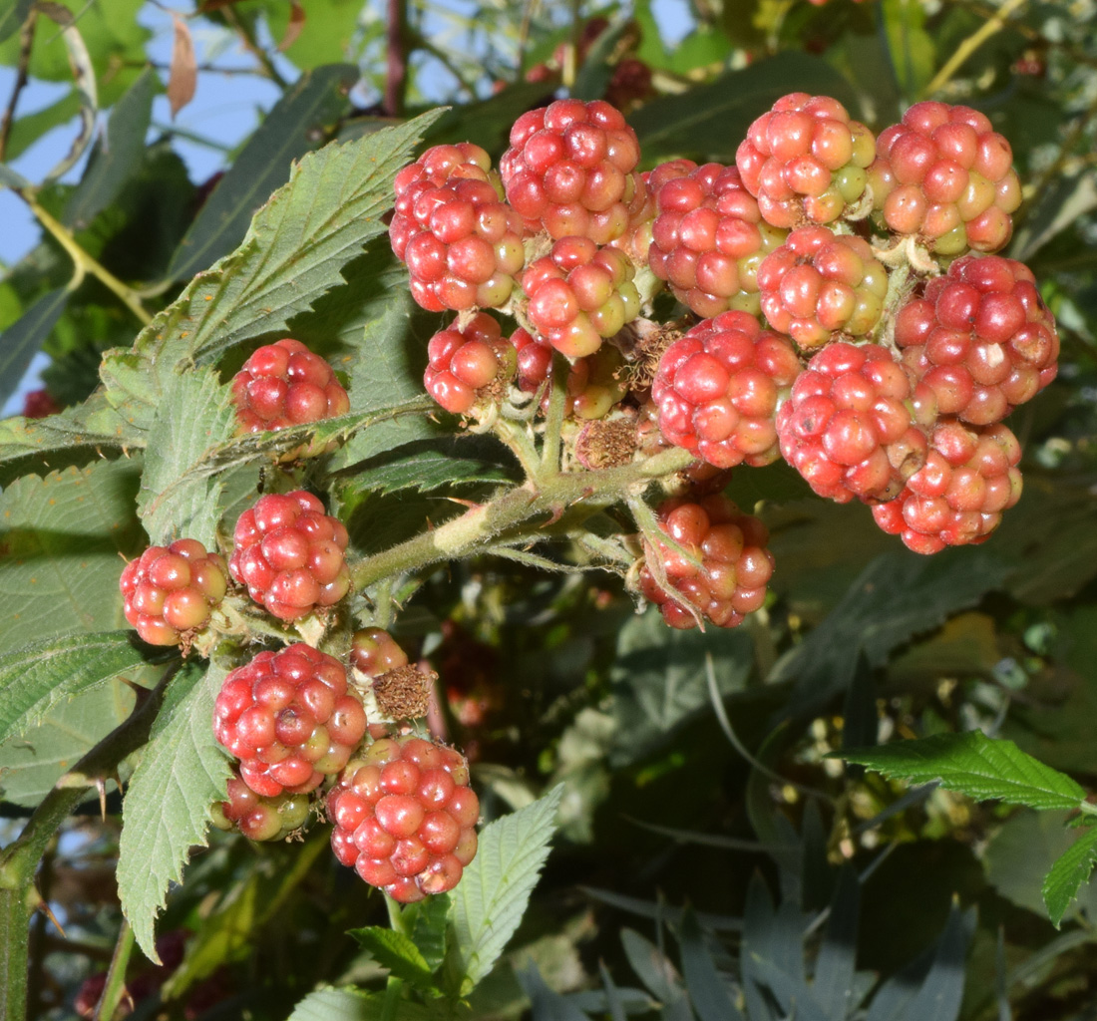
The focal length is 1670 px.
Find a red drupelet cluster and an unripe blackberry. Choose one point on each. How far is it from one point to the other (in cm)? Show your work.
Red drupelet cluster: pixel (457, 230), depth ≈ 18.5 cm
Unripe blackberry: pixel (980, 339), depth ≈ 17.8 cm
Gap in the image plane ≈ 5.8 cm
Depth gap = 18.5 - 17.8 = 0.7 cm
Straight-line distance = √(gap in the image plane² + depth gap²) = √(5.8² + 0.7²) = 5.8 cm
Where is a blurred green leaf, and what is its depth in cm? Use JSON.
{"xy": [974, 770], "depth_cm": 21.9}
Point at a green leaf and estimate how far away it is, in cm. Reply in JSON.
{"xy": [269, 265], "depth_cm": 20.9}
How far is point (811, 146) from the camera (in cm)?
17.9
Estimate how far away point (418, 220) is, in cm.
19.1
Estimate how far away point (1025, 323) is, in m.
0.180
